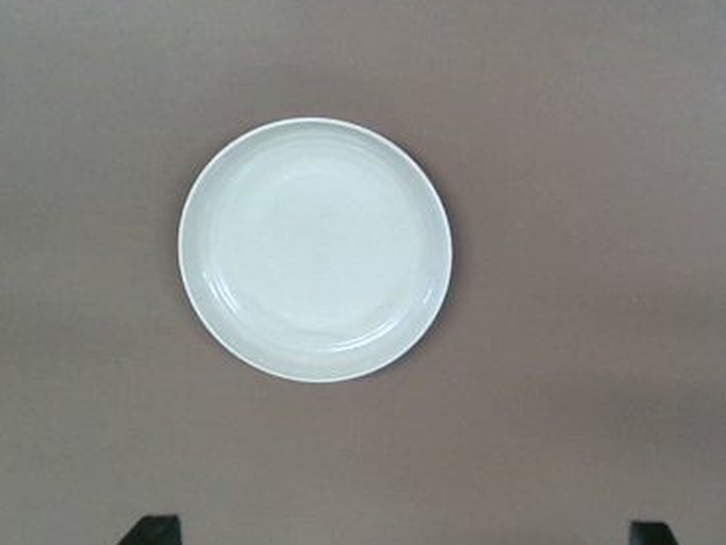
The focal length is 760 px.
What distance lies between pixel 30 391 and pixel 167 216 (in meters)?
0.185

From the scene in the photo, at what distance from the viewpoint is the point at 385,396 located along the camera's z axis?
2.019 ft

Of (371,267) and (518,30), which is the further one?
(371,267)

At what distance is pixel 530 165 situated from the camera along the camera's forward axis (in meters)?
0.560

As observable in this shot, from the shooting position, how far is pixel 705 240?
561mm

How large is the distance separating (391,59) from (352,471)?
33.0cm

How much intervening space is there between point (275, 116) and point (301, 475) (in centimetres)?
29.0

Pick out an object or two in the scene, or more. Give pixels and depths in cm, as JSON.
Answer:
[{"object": "beige plate", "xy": [316, 249], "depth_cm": 58.8}]

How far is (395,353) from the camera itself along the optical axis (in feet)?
1.926

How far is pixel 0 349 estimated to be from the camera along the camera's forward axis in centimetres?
63.4

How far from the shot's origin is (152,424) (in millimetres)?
638

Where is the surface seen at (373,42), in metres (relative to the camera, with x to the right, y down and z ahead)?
(0.009, -0.167, 0.550)

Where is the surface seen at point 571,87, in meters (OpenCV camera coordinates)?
(0.154, -0.137, 0.544)

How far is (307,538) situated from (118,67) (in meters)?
0.402

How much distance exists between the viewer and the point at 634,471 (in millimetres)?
611

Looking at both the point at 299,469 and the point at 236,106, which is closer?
the point at 236,106

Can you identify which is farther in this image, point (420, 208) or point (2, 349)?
point (2, 349)

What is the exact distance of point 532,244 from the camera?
0.574 m
